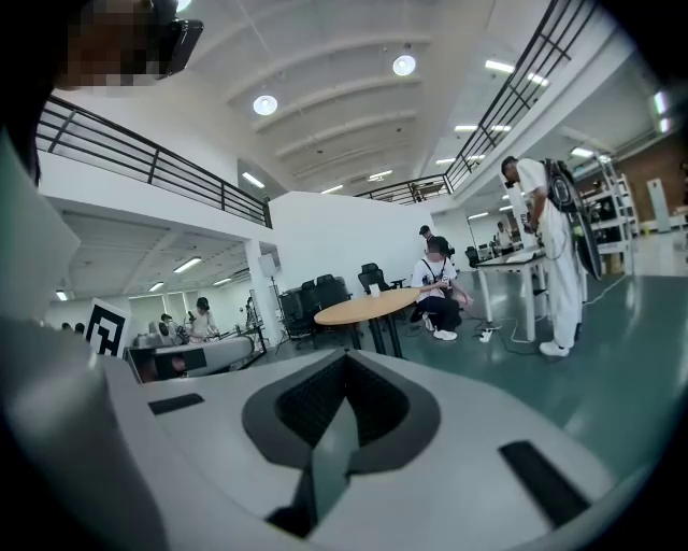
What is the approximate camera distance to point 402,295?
4.230 feet

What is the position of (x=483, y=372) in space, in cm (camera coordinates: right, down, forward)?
(104.9, 74.4, 90.1)

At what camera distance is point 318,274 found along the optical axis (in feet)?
12.14

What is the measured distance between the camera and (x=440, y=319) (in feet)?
5.61

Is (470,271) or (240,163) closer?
(240,163)

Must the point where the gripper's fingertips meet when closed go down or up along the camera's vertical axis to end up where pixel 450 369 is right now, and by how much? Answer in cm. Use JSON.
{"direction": "down", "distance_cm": 74.0}

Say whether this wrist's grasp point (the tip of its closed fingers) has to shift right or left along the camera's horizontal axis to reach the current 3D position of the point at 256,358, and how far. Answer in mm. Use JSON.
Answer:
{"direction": "left", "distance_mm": 1558}

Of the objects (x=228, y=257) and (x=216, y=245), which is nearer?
(x=216, y=245)

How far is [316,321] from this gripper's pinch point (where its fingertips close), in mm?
1181

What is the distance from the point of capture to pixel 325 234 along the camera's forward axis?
3.66m

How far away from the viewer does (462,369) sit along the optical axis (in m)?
1.05

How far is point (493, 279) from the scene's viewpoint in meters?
3.01

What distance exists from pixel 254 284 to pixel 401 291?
9.679 feet

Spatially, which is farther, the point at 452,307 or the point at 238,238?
the point at 238,238

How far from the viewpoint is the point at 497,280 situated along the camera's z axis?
112.60 inches

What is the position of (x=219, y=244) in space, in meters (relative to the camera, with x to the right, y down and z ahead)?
(-2.993, -0.721, 3.287)

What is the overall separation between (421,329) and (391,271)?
155.5 cm

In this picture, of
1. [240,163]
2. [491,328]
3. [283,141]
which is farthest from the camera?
[283,141]

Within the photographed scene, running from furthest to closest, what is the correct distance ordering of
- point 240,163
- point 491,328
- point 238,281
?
1. point 238,281
2. point 240,163
3. point 491,328

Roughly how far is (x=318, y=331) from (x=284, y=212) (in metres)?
3.06

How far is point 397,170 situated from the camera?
6.94 meters

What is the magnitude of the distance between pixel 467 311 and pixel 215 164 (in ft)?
18.16

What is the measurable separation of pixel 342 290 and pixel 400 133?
20.014 feet

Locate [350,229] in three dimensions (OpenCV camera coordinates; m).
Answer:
(0.127, -1.007, 3.534)

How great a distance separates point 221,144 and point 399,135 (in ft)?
18.80

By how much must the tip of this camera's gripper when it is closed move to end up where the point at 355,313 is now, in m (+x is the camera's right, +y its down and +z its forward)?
(0.078, 0.221, 1.025)

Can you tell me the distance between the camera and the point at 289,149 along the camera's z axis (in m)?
4.71
